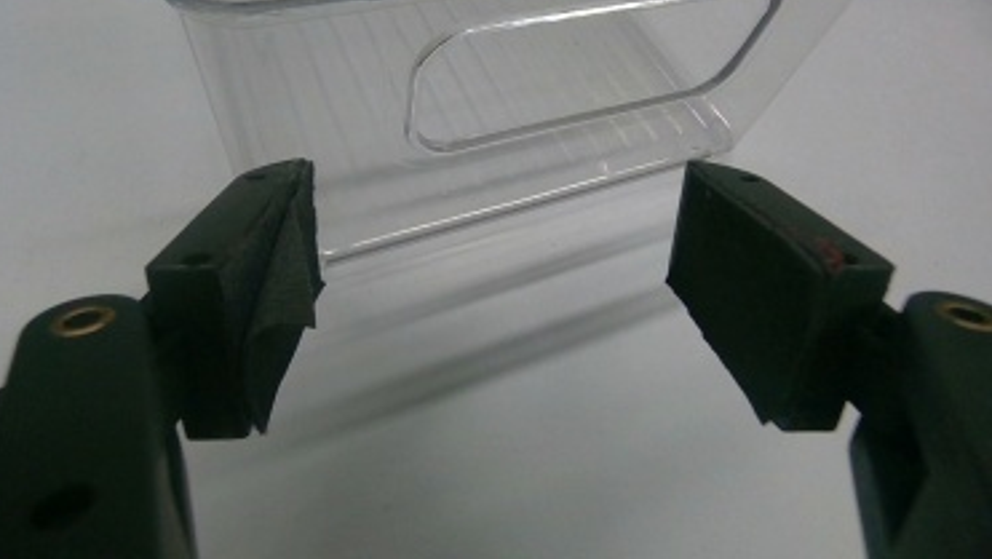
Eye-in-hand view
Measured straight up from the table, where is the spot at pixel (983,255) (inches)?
0.0 inches
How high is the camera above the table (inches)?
5.4 inches
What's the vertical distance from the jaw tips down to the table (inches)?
1.9 inches
